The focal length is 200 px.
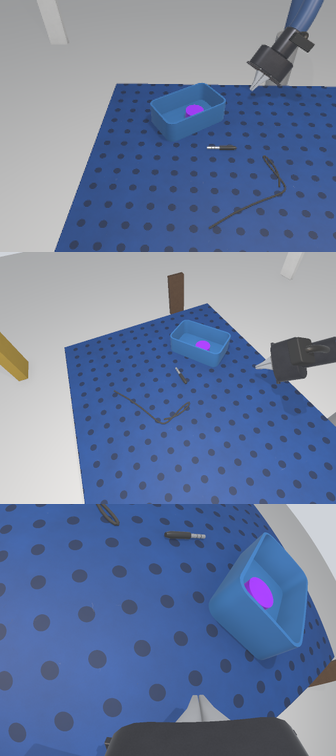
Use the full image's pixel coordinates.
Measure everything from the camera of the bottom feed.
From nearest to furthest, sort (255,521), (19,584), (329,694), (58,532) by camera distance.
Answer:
(19,584) → (58,532) → (255,521) → (329,694)

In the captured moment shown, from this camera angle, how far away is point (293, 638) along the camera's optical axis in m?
0.22

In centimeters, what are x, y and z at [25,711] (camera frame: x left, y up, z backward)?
(11.6, -6.5, -12.8)

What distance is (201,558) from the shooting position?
0.27 metres

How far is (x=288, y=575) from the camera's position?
307 mm

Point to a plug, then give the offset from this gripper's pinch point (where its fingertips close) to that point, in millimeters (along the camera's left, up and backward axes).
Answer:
(183,535), offset (4, 183, -106)

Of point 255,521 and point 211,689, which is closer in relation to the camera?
point 211,689

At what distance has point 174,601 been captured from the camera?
0.23m

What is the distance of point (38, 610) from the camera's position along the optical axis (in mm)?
161

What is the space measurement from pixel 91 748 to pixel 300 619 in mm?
277

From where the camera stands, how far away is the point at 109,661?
173 millimetres

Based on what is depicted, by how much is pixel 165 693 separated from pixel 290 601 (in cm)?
24.9

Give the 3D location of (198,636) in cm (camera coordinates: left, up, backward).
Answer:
(-3.3, -0.7, -22.1)

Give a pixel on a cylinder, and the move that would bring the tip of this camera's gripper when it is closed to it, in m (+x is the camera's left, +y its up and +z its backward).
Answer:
(260, 592), offset (-0.100, 0.103, -0.099)

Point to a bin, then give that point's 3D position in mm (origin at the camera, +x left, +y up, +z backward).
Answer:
[248,611], at (-84, 20, -202)

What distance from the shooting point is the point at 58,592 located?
0.17 meters

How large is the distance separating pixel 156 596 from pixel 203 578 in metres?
0.08

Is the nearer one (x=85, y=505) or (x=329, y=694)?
(x=85, y=505)

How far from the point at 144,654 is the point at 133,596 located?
0.199 feet

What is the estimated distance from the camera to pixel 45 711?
0.445 ft
